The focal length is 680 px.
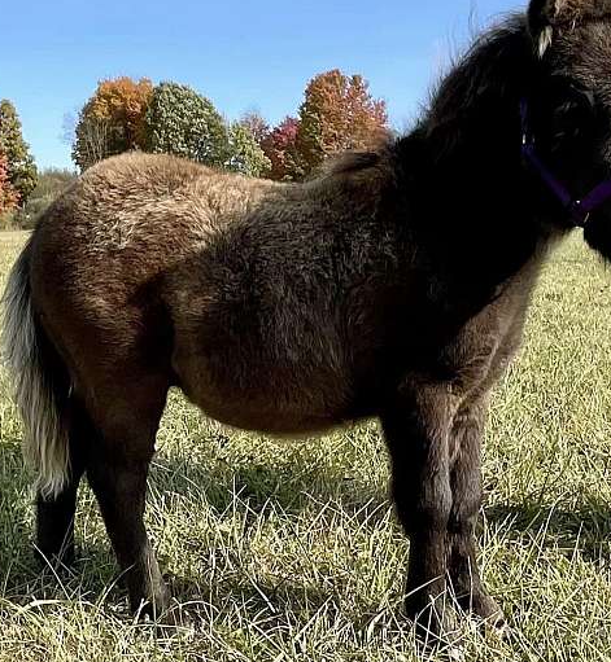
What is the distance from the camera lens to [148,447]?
266 cm

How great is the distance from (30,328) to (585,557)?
100 inches

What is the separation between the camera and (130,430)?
2.62 metres

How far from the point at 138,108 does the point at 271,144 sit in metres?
15.9

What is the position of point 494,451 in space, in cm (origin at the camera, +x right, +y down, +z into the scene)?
(110, 70, 393)

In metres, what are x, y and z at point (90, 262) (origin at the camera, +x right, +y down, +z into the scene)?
(-0.79, -0.25, 2.55)

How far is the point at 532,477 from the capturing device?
3.52 meters

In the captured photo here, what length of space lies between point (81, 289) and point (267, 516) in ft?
4.83

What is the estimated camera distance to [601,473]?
11.6 feet

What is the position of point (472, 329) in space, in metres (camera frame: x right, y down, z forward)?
(0.56, 0.00, 2.28)

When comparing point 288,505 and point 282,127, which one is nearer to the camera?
point 288,505

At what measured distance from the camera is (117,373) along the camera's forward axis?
8.42 feet

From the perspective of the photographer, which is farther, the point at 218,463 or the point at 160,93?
the point at 160,93

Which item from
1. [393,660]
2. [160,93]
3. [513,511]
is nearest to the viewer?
[393,660]

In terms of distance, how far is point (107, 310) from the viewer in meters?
2.52

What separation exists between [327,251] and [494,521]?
1675 mm

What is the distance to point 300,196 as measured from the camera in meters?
2.61

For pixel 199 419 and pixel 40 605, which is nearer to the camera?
pixel 40 605

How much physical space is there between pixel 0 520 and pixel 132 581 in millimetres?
1043

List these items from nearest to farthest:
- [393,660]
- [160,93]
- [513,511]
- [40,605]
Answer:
1. [393,660]
2. [40,605]
3. [513,511]
4. [160,93]

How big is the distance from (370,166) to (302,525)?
5.52 ft

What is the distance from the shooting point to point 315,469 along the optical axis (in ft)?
12.4

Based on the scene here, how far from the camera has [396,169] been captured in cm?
248
